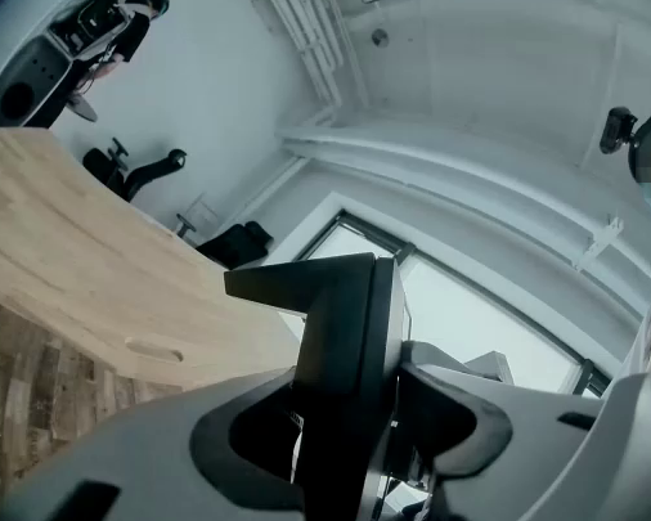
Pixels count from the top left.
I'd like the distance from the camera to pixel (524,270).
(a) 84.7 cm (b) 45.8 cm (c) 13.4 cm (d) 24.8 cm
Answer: a
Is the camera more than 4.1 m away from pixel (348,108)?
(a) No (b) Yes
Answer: a
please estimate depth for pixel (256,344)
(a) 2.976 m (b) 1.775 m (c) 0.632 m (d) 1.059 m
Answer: c
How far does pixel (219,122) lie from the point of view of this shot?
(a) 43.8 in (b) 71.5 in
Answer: b
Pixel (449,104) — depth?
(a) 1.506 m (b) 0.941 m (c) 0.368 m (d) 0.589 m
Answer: a
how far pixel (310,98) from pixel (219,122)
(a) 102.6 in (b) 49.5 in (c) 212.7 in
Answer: b
